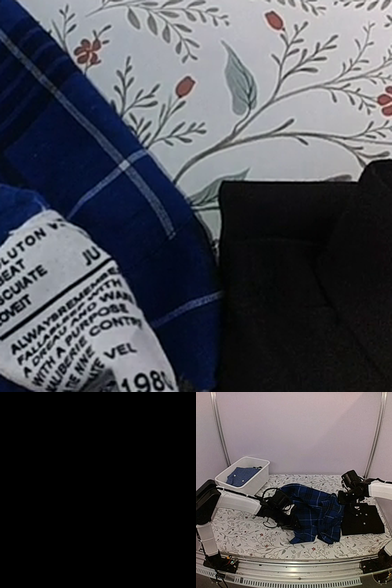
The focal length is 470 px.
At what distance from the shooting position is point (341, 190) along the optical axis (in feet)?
0.584

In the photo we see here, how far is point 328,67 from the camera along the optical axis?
0.195m

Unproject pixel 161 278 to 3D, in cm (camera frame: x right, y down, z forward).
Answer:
(-1.3, 3.2, 17.9)

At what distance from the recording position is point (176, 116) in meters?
0.198

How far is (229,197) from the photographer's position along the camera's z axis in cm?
18.7

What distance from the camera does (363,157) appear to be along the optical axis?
192 mm

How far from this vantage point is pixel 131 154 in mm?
192

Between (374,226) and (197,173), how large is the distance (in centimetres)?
7.5

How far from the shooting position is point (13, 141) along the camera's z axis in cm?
19.0

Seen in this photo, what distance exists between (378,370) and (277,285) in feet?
0.168

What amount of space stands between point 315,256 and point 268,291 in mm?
21

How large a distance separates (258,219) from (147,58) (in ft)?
0.278

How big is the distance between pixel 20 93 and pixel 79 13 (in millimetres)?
48

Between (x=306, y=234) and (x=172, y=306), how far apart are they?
57 millimetres

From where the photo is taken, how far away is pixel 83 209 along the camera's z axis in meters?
0.184

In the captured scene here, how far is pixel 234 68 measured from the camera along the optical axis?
0.197m

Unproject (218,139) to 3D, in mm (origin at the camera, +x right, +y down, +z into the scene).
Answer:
(9, -24, 197)

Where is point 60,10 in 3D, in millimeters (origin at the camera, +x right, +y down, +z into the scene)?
(-63, -87, 204)
